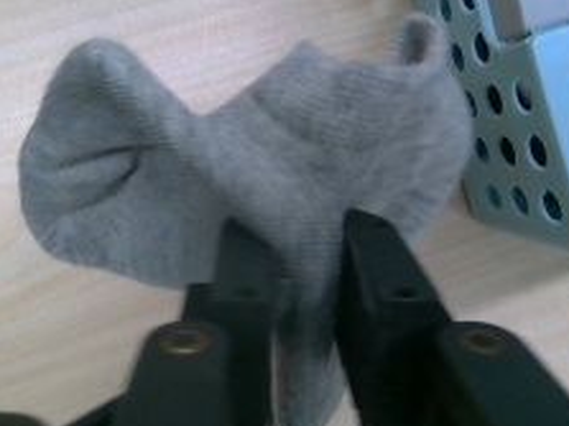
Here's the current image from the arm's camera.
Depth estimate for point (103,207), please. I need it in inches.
Somewhere near 5.4 in.
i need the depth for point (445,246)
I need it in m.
Roughly 0.203 m from the viewpoint.
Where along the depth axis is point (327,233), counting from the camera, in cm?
Maybe 10.0 cm.
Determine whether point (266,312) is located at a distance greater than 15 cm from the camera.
No.
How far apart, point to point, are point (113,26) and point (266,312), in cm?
13.3 cm
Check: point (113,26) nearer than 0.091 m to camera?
No.
